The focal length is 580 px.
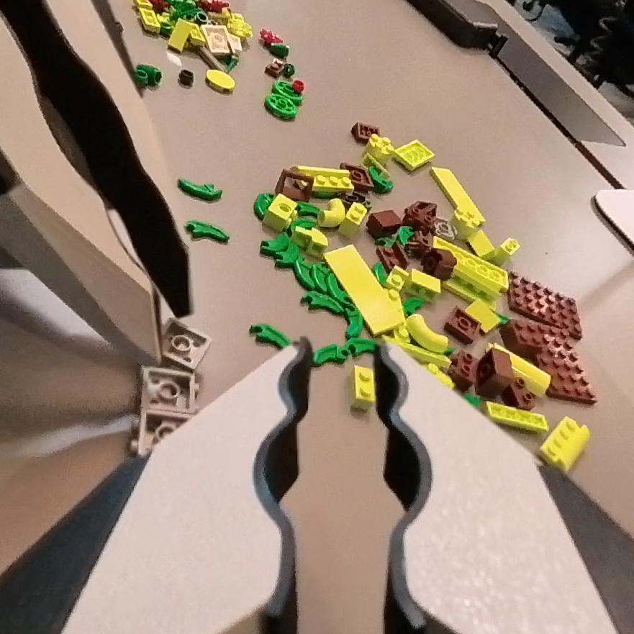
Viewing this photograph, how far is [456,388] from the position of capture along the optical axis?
0.25 metres

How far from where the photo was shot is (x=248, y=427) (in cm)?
10.1

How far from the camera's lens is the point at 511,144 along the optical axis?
478 mm

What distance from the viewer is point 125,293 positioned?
0.16 metres

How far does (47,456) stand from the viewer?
165 millimetres

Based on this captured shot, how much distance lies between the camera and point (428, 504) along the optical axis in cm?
8.2

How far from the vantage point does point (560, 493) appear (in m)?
0.08

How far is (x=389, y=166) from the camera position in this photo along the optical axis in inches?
14.46
